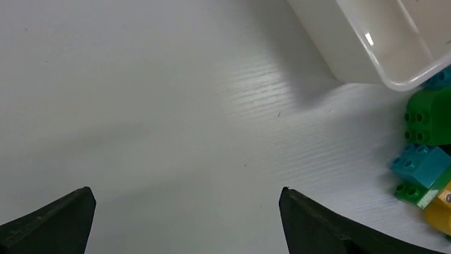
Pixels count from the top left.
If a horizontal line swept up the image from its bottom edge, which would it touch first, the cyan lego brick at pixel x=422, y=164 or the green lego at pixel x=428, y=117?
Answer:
The cyan lego brick.
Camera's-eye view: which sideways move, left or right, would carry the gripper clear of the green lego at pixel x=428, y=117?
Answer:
Left.
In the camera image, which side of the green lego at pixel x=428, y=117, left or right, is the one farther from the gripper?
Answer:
Right.
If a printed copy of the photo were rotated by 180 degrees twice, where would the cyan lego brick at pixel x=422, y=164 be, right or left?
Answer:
Right.
